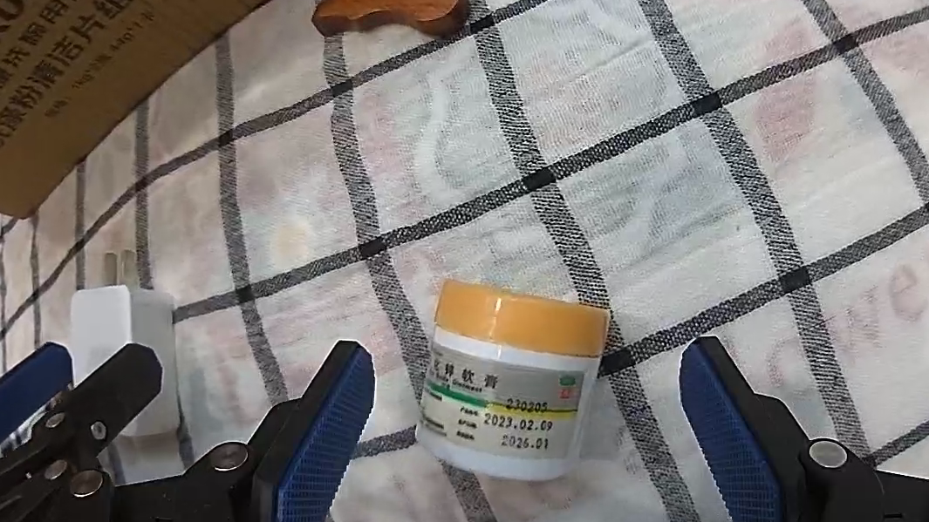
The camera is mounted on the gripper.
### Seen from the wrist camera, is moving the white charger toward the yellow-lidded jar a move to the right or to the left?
right

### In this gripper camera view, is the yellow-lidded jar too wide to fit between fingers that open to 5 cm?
no

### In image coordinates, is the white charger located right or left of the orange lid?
left

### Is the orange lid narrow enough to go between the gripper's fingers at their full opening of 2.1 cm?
yes

